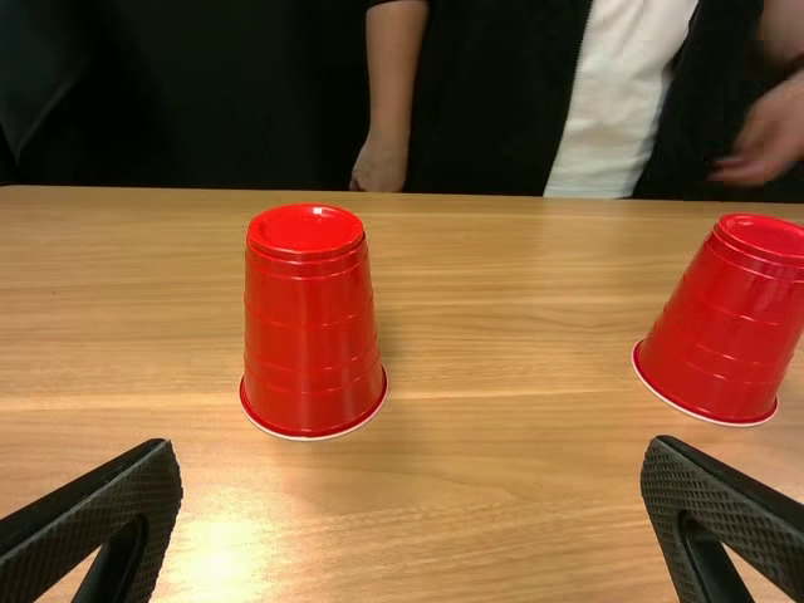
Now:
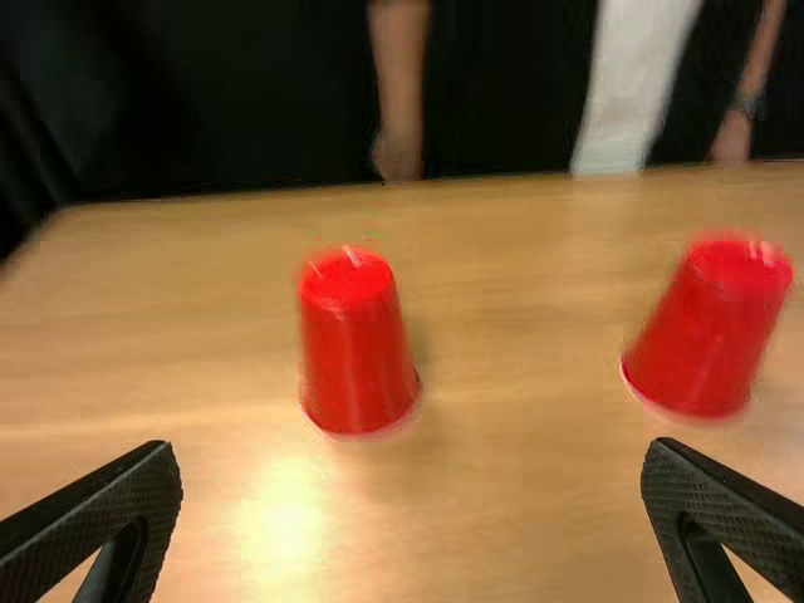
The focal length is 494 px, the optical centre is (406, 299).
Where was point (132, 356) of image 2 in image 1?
[38, 334]
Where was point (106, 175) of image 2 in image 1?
[53, 158]
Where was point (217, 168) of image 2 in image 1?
[180, 163]
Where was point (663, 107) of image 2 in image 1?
[649, 137]
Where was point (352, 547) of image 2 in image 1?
[285, 571]
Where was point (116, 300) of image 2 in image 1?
[33, 276]
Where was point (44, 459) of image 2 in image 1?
out of view
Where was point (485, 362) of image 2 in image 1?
[464, 363]
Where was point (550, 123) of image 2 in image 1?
[536, 143]
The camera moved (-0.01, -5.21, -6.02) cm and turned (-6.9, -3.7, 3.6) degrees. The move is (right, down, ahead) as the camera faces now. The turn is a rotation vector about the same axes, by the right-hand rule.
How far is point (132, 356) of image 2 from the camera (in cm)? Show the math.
Same point in image 1: (38, 334)
Lens distortion: small
With the camera's turn undone = (38, 334) rotated by (6.9, 3.7, -3.6) degrees = (88, 295)
Shift in y = 295 - 356 = -61 px
Pixels from centre = 295 - 299 = -4 px
Depth = (focal length * move down - pixels from centre * move ahead) / shift = (494 * (-5.21) - (-4) * (-6.02)) / (-61) = (-2573.74 - 24.08) / (-61) = -2597.82 / (-61) = 42.6 cm
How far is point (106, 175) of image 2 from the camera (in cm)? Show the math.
Same point in image 1: (53, 158)
Lens distortion: small
With the camera's turn undone = (53, 158) rotated by (6.9, 3.7, -3.6) degrees = (77, 121)
Shift in y = 121 - 175 = -54 px
Pixels from centre = 121 - 299 = -178 px
Depth = (focal length * move down - pixels from centre * move ahead) / shift = (494 * (-5.21) - (-178) * (-6.02)) / (-54) = (-2573.74 - 1071.56) / (-54) = -3645.3 / (-54) = 67.5 cm
